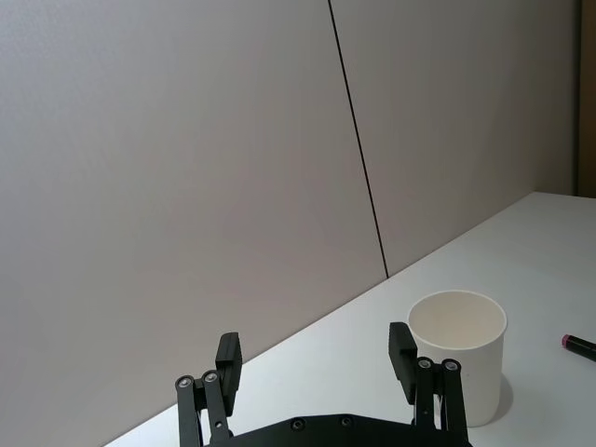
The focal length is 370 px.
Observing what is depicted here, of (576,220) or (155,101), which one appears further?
(576,220)

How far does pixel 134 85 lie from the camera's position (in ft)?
1.334

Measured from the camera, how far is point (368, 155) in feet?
1.880

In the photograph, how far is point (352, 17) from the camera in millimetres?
514

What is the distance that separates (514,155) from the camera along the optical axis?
74.0cm

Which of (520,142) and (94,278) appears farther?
(520,142)

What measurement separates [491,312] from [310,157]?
0.302 m

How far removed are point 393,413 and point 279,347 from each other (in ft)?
0.655

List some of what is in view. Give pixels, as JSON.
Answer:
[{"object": "cup", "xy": [458, 358]}]

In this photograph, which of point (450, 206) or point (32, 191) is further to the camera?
point (450, 206)

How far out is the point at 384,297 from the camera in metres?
0.587

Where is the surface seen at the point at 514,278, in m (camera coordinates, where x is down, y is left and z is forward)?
(0.091, -0.324, 0.549)

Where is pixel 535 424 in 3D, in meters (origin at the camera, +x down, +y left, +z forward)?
(0.193, -0.222, 0.342)

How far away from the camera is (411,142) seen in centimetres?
60.8

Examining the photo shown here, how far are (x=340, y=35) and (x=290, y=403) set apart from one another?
0.488 meters

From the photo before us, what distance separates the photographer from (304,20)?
484 mm

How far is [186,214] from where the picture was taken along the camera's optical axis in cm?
46.1

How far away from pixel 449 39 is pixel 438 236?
0.339 meters
